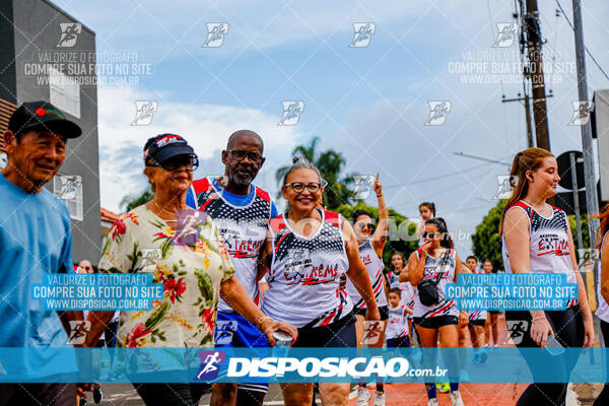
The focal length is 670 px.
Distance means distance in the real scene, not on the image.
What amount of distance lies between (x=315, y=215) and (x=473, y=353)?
8.69 metres

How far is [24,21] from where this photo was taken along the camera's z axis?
19266mm

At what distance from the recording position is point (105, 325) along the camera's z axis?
131 inches

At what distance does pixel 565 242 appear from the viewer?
4832mm

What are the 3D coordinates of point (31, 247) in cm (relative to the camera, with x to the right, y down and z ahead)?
(-122, 20, 300)

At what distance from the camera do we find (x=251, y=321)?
13.1 ft

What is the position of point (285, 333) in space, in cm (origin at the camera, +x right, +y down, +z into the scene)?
(-11, 78, 402)

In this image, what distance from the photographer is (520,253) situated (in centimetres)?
464

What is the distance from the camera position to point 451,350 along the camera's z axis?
7.54m

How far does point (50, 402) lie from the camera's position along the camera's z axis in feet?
9.94

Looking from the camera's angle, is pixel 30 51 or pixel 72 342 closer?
pixel 72 342

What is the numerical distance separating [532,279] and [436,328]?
3.11 m

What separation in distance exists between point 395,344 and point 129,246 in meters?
7.15

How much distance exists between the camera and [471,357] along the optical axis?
12695 millimetres

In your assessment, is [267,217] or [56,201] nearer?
[56,201]

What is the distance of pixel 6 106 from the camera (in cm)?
1775

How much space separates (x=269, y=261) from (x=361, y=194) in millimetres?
4346

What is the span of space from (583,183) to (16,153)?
833 centimetres

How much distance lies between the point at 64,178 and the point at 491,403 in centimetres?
1419

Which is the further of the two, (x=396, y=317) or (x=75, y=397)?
(x=396, y=317)

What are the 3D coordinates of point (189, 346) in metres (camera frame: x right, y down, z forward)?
(-0.58, 0.72, 3.39)

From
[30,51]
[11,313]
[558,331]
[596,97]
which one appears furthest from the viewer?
[30,51]

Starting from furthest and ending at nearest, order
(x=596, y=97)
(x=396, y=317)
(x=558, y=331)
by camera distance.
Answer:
(x=396, y=317), (x=596, y=97), (x=558, y=331)
